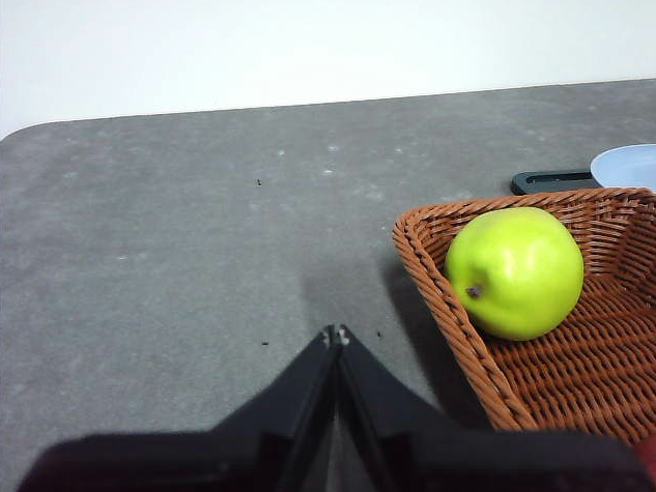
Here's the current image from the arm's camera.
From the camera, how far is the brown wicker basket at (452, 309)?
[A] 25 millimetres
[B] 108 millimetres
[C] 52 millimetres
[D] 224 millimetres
D
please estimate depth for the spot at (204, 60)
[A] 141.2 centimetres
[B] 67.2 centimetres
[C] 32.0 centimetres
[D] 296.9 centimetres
B
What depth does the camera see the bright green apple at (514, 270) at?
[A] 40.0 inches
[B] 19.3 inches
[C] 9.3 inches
C
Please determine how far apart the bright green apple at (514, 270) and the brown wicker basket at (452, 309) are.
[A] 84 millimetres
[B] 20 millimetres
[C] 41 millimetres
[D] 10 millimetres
C
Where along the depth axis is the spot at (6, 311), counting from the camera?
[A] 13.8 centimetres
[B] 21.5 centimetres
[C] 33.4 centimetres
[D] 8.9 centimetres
C
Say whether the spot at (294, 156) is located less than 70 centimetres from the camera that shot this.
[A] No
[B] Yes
B
